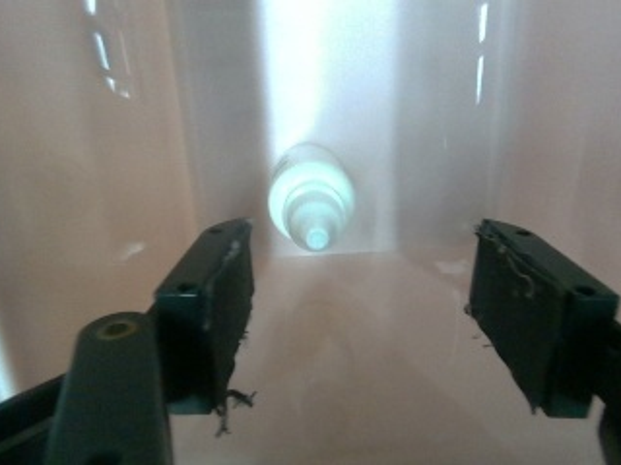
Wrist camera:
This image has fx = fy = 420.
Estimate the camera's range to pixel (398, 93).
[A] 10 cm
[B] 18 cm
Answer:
B
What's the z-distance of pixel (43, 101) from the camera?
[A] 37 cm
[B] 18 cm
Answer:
B
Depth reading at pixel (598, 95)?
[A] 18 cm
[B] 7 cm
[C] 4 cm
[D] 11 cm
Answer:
A
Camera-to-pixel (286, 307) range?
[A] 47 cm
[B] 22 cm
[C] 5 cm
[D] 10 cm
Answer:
B
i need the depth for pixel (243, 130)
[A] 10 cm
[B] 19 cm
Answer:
B
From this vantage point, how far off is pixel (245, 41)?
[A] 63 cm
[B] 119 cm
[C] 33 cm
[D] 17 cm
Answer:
D
